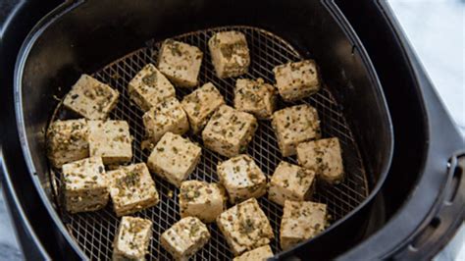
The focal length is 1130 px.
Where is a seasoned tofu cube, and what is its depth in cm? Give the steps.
Position in the image: (245, 227)
Edge pixels: (221, 214), (272, 238)
Size in pixels = √((272 − 221)² + (238 − 214)²) = 56 px
Real size ≈ 3.1 cm
Distance = focal length × real size ÷ size in pixels = 1130 × 3.1 ÷ 56 = 62.6 cm
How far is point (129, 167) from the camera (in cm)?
63.2
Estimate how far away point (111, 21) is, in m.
0.656
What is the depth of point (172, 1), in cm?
66.4
